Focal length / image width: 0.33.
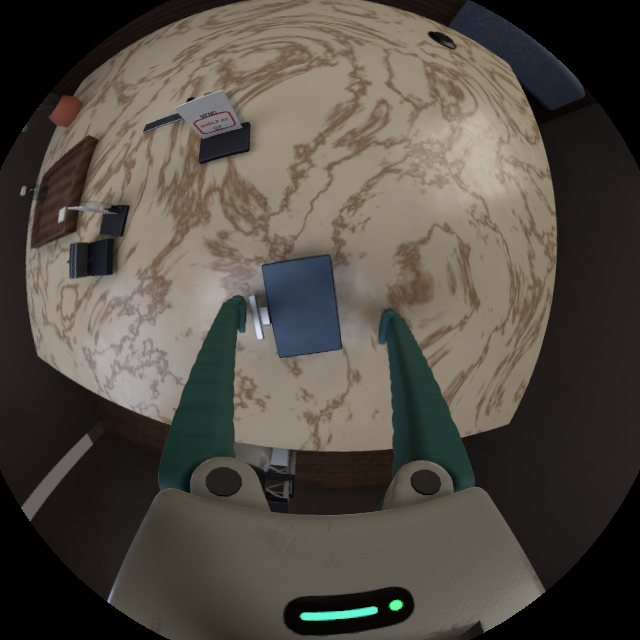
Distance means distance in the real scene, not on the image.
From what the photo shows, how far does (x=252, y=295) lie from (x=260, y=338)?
56 mm

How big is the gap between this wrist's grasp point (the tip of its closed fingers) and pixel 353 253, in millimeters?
115

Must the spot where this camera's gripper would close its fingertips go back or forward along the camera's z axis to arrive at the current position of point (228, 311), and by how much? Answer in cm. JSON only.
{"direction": "back", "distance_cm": 8.3}

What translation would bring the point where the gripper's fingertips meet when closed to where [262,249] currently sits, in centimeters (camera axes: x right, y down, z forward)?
(-7.8, -10.3, 0.2)

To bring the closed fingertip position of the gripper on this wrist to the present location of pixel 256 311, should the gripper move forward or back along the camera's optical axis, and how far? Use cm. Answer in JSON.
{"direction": "back", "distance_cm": 4.5}

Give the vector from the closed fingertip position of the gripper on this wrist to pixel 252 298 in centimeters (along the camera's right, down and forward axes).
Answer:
(-7.4, -2.3, -4.9)

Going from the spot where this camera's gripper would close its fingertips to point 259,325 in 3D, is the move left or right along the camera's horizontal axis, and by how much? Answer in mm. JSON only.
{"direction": "left", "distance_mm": 67}

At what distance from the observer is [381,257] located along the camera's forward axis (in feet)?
1.030

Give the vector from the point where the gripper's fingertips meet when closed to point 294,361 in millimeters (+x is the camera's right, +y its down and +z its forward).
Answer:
(-34, 74, 48)

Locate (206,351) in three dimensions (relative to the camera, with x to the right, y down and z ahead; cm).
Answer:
(-6.9, 1.9, 11.7)

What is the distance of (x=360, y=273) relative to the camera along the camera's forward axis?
319 mm

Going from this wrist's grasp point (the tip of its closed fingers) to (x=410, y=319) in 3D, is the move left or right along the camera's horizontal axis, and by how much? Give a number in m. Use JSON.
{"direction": "right", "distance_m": 0.163}

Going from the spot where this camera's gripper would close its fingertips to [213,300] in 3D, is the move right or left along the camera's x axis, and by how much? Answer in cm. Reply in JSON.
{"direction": "left", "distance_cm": 16.6}

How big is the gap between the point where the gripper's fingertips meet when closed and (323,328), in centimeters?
3.0

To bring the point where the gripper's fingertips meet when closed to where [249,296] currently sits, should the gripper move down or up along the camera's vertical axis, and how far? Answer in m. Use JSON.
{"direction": "up", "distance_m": 0.025}

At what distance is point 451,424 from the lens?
7.0 cm

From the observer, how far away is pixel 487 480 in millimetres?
1056

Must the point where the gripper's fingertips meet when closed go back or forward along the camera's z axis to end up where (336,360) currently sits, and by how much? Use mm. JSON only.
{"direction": "forward", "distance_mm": 50}
